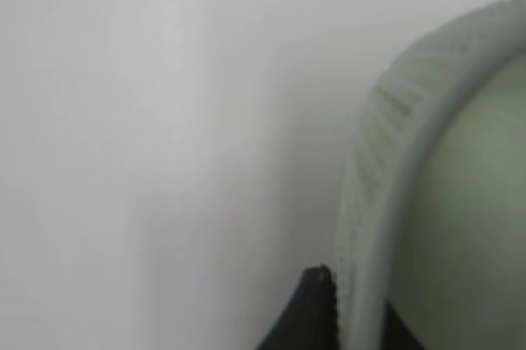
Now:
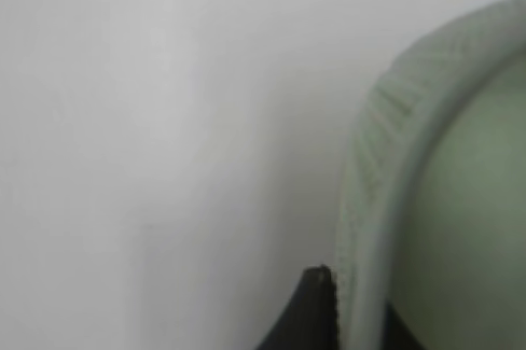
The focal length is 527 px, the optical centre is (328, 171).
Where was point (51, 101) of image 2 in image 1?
[61, 82]
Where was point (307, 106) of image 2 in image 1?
[319, 86]
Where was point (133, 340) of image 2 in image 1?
[145, 322]
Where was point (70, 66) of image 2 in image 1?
[80, 45]
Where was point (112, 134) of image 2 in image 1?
[122, 114]
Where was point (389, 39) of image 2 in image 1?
[403, 17]
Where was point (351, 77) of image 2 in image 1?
[364, 56]
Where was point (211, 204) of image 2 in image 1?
[222, 186]
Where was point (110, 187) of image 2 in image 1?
[121, 169]
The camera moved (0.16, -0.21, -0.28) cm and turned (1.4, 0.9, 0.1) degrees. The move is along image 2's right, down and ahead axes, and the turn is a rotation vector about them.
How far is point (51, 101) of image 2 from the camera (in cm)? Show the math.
Same point in image 1: (61, 82)
Lens distortion: small
Corrected for the turn = (61, 82) rotated by (-1.4, -0.9, -0.1) degrees = (51, 95)
Disparity in y = 95 - 101 = -6 px, too small to triangulate
Depth by eye ~ 19.6 cm
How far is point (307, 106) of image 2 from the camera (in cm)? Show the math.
Same point in image 1: (319, 86)
Lens distortion: small
Corrected for the turn = (319, 86) rotated by (-1.4, -0.9, -0.1) degrees = (311, 99)
Disparity in y = 99 - 106 = -7 px, too small to triangulate
Depth by eye ~ 20.3 cm
